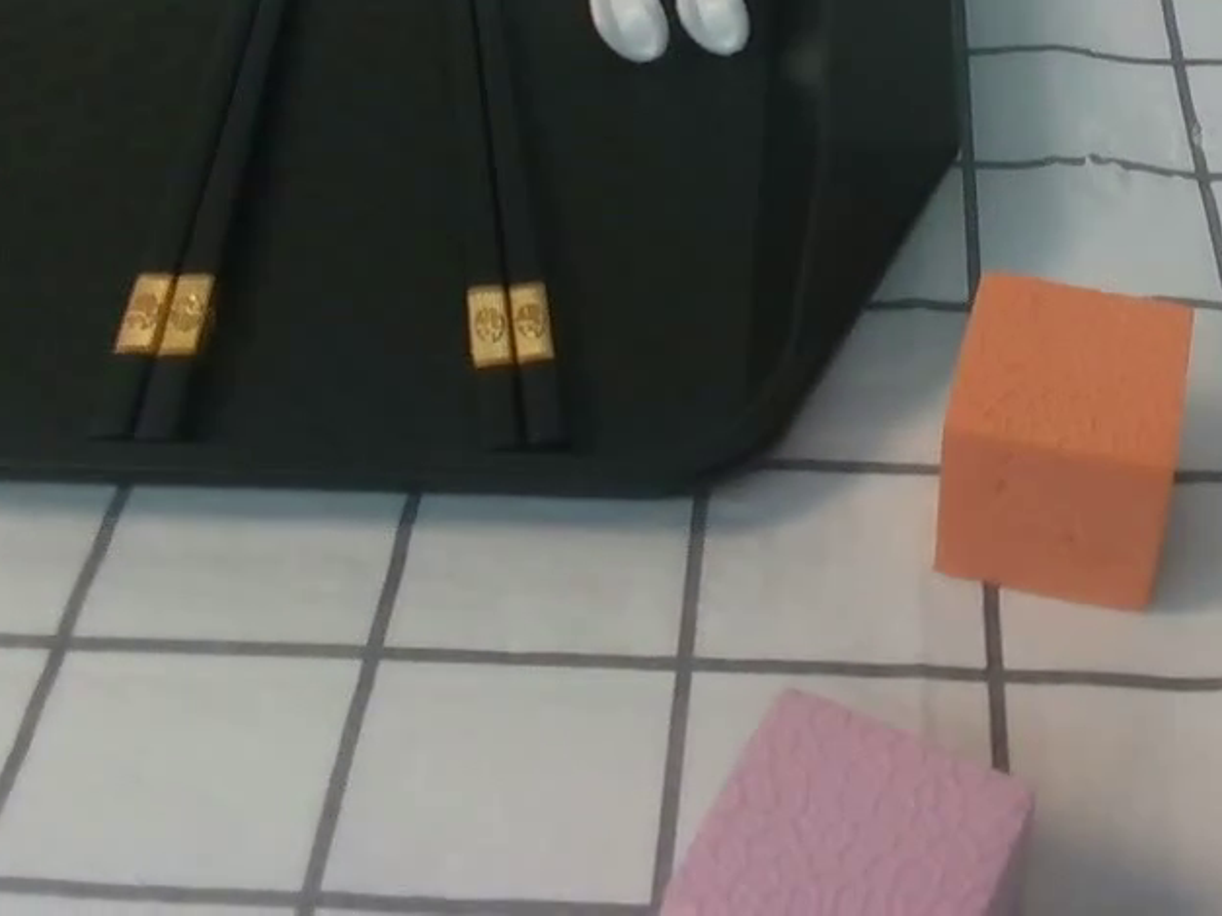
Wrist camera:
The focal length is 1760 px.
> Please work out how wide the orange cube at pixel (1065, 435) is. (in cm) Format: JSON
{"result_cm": 3.2}
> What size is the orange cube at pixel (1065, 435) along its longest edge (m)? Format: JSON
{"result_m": 0.046}
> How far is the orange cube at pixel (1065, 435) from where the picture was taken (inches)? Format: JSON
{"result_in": 9.7}
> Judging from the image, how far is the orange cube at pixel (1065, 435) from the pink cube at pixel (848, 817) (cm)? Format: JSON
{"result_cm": 6.4}
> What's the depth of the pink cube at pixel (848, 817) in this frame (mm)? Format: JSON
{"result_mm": 208}
